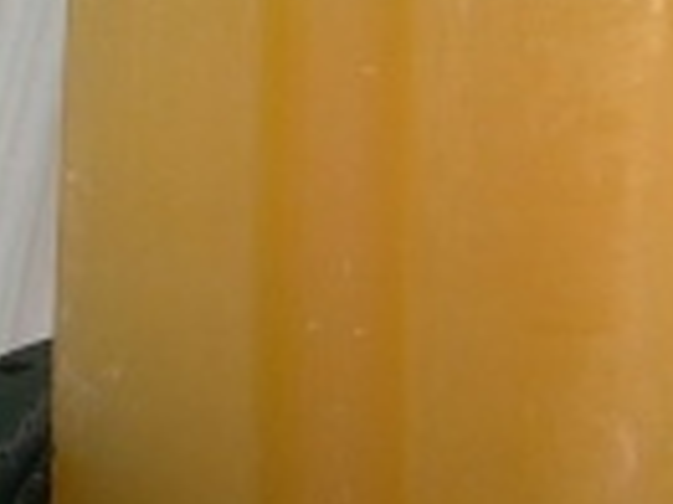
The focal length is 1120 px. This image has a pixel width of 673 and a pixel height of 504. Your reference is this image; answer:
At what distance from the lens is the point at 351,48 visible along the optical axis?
0.248 ft

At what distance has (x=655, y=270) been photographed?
0.071m

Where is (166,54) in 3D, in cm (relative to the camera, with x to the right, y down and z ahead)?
(-1.1, -1.3, 7.7)

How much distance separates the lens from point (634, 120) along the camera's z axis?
0.072 meters

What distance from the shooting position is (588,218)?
0.071m

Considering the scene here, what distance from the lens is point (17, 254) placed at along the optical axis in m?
0.242

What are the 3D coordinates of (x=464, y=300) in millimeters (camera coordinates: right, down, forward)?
(8, 3, 72)

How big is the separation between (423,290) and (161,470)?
2.1 cm

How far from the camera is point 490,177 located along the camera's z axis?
0.073 metres

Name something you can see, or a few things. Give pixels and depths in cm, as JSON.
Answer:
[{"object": "handle", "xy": [536, 408], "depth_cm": 7.0}]

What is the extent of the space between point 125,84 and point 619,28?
0.108 ft

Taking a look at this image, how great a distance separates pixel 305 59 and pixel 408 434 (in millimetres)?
26

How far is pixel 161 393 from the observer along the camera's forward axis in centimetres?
7.5

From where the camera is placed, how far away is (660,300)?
0.233ft

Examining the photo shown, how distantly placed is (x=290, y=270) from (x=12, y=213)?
18.1 cm
